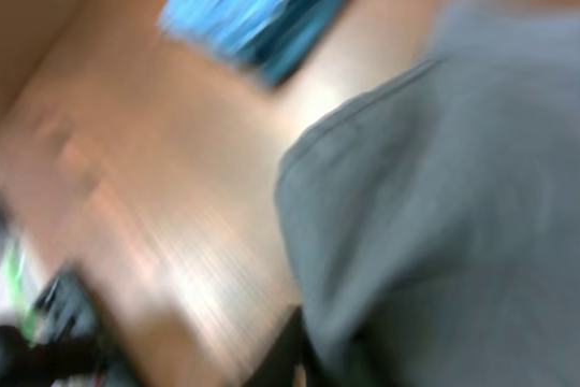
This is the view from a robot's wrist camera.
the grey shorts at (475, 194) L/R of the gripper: right
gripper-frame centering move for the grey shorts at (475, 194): 15.3 cm to the right; 7.5 cm down
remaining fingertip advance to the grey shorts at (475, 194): 24.6 cm
